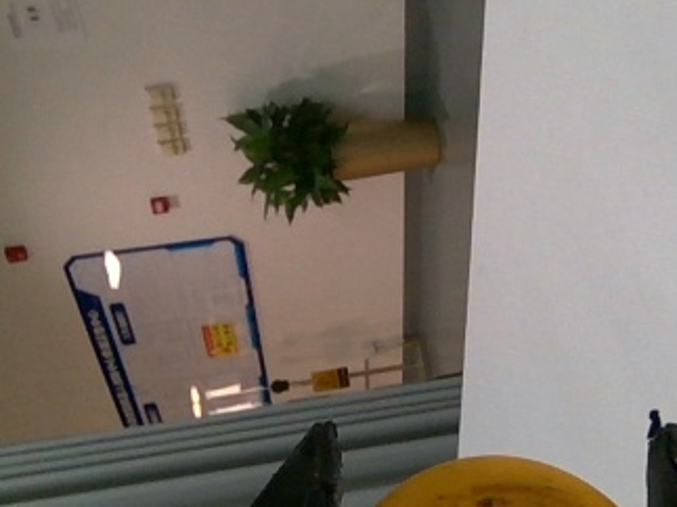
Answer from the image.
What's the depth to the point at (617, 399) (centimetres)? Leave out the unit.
33.2

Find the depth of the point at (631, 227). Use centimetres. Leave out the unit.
29.7

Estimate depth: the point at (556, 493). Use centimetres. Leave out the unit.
8.5

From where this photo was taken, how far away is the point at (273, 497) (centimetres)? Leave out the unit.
8.2

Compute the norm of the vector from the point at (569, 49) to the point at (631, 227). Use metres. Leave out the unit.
0.083

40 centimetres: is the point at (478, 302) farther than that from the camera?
yes

